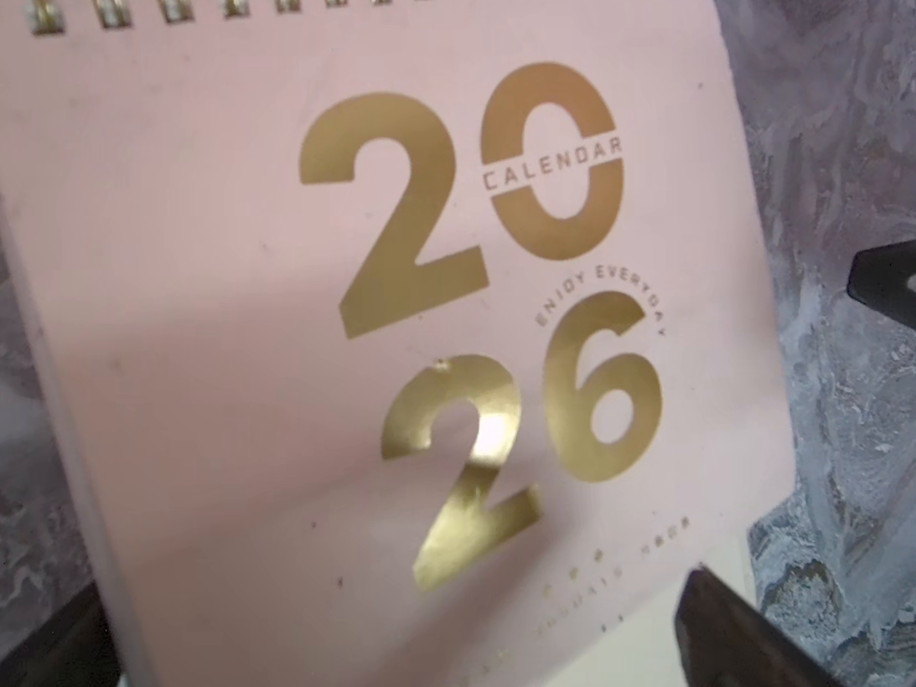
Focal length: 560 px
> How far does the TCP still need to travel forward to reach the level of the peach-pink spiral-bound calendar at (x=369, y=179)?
2.7 centimeters.
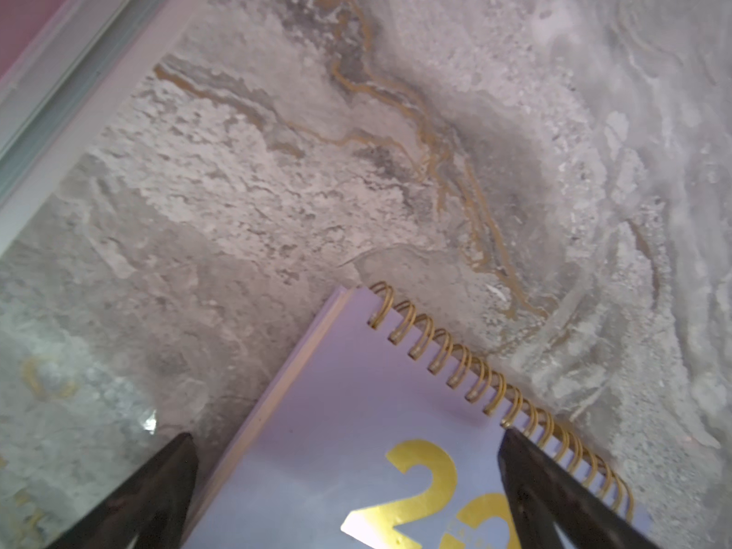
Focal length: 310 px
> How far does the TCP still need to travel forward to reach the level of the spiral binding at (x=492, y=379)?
2.2 centimeters.
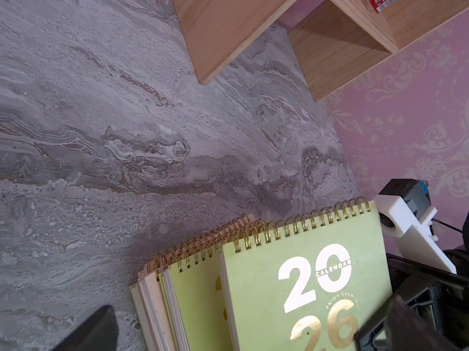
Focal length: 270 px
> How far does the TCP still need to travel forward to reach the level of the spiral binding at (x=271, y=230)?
9.4 centimeters.
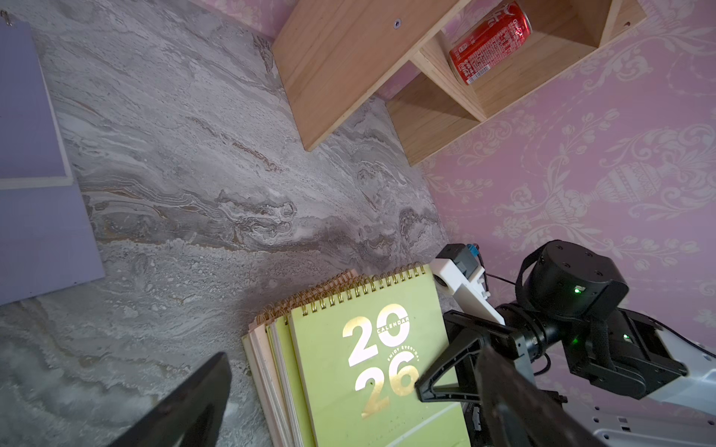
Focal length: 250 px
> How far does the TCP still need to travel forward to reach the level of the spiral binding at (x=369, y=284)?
12.5 centimeters.
